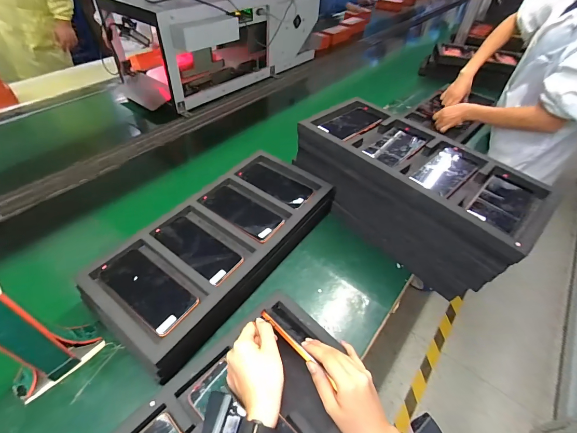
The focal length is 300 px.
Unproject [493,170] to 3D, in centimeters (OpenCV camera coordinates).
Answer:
(42.0, -9.6, 63.3)

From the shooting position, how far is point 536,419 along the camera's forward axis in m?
1.119

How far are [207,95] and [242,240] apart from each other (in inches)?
31.32

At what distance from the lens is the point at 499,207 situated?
21.98 inches

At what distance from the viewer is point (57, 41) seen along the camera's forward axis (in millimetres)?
1695

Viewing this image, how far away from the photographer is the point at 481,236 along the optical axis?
0.495 m

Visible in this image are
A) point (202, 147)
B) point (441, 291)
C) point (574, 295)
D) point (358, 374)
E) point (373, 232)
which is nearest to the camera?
point (358, 374)

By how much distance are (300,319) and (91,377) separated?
13.61 inches

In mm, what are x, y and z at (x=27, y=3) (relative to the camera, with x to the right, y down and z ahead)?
(-1402, -1143, 1541)

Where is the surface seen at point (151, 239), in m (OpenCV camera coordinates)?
(-0.257, 0.042, 0.543)

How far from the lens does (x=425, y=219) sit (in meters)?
0.565

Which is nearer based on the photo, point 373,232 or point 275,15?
point 373,232

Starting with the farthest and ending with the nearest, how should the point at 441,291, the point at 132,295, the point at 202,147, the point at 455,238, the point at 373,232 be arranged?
the point at 202,147 > the point at 373,232 > the point at 441,291 > the point at 455,238 > the point at 132,295

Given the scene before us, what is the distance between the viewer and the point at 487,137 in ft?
3.635

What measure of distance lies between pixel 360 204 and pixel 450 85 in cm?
84.6

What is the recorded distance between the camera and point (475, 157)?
2.112 feet

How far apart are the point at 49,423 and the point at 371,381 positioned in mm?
477

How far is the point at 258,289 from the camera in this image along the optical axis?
1.903 feet

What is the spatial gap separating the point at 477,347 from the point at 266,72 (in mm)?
1581

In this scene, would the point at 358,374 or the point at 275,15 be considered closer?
the point at 358,374

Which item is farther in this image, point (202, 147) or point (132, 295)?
point (202, 147)

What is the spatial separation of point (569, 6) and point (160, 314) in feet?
4.288

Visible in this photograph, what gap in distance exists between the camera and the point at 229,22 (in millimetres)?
984
